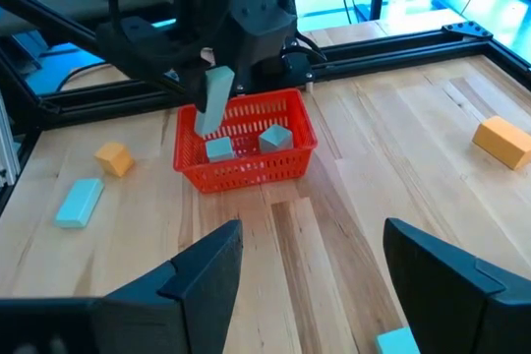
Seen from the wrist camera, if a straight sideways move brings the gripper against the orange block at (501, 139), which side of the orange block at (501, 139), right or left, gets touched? left
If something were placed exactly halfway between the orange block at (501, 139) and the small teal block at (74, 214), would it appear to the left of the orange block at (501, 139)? yes
